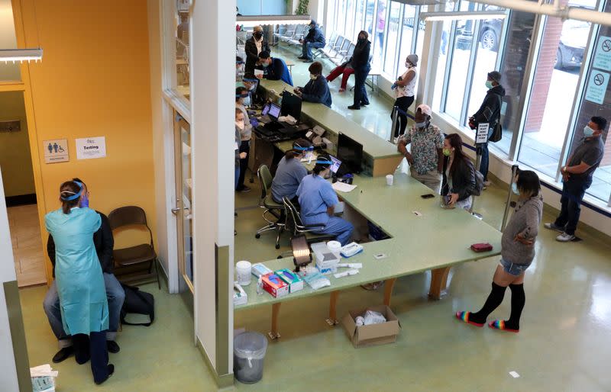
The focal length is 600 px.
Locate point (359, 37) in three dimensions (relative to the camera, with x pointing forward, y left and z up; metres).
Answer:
(12.55, -1.13, 3.31)

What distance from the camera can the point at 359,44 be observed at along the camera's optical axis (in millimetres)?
12523

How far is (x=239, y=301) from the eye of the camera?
4855 millimetres

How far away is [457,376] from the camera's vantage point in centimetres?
536

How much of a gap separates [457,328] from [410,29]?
907 centimetres

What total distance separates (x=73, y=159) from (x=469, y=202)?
4396 millimetres

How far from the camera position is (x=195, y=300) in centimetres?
541

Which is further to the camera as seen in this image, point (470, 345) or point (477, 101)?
point (477, 101)

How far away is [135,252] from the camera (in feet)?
21.2

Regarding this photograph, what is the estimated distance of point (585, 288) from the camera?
685cm

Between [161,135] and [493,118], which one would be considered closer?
[161,135]

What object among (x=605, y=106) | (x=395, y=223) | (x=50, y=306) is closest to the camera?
(x=50, y=306)

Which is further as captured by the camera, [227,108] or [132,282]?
[132,282]

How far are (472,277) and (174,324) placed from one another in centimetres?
338

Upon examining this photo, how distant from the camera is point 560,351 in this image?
5746mm

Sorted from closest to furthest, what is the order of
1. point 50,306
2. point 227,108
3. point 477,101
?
1. point 227,108
2. point 50,306
3. point 477,101

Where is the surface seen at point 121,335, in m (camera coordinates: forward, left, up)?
(5.66, 1.73, -1.32)

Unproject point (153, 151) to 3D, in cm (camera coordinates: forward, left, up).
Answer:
(638, 162, 48)

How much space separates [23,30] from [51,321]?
8.60ft

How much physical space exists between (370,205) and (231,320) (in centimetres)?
253

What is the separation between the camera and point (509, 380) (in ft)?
17.5

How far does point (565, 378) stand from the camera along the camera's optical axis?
5391mm

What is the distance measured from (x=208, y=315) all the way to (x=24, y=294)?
2.34 m
